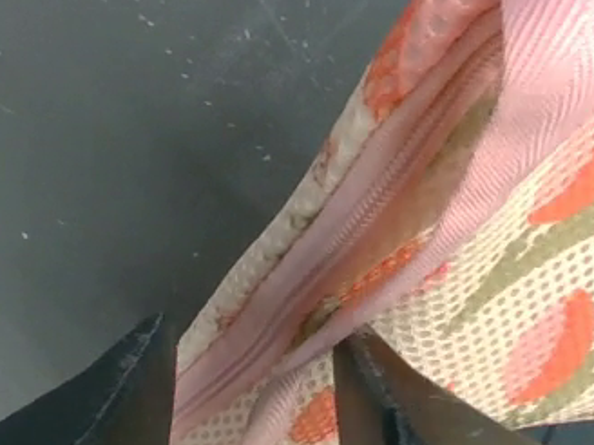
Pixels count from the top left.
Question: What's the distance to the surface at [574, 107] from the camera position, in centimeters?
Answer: 9.6 cm

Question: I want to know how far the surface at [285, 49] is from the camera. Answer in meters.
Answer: 0.330 m

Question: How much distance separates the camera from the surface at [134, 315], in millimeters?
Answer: 304 mm

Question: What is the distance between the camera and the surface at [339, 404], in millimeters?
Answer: 128 mm

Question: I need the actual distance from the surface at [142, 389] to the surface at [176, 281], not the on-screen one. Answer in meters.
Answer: 0.211 m

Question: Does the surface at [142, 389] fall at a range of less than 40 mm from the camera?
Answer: no

